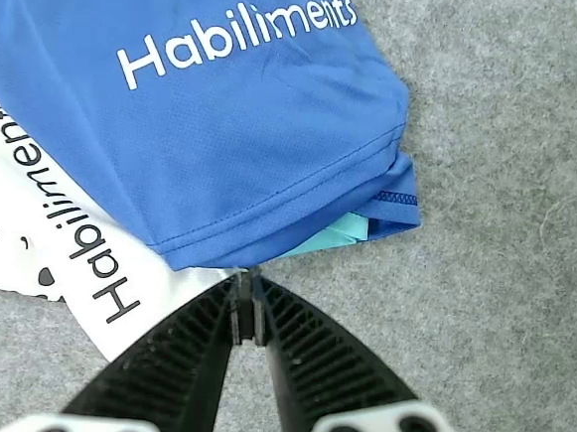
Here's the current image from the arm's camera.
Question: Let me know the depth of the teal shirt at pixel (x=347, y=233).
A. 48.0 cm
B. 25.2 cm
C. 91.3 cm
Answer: B

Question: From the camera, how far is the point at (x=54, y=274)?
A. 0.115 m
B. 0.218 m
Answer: B

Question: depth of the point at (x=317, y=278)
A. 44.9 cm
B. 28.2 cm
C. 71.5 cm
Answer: B

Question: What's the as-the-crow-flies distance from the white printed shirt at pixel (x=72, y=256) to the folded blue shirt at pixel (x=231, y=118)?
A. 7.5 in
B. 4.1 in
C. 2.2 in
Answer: B

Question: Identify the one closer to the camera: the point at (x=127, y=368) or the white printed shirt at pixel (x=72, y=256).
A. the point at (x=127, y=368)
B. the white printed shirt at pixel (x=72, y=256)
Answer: A

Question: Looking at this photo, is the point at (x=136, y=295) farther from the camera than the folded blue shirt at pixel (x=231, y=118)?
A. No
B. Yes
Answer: B

